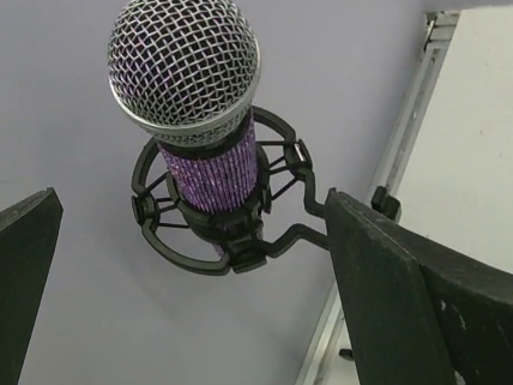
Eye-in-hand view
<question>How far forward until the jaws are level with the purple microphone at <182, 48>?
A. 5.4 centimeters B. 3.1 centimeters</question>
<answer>B</answer>
